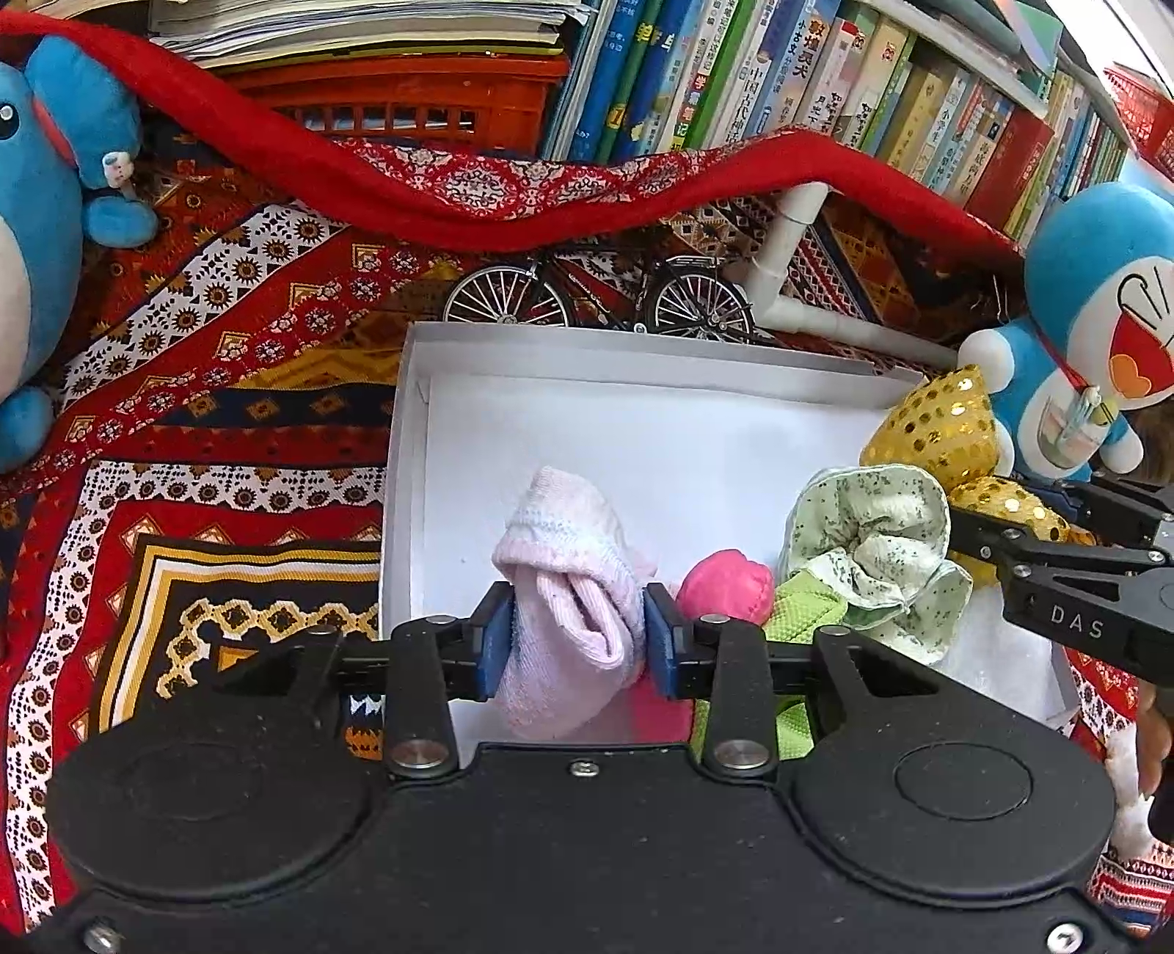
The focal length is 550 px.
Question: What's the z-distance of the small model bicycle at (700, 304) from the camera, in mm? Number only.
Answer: 299

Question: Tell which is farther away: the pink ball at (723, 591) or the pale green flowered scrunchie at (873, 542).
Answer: pale green flowered scrunchie

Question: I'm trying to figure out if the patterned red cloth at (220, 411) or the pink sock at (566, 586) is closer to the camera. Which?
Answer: pink sock

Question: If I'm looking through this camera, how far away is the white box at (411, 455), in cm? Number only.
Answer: 19.2

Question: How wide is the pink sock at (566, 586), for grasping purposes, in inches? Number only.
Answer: 1.2

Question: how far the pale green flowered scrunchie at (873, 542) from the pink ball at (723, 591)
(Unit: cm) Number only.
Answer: 8.1

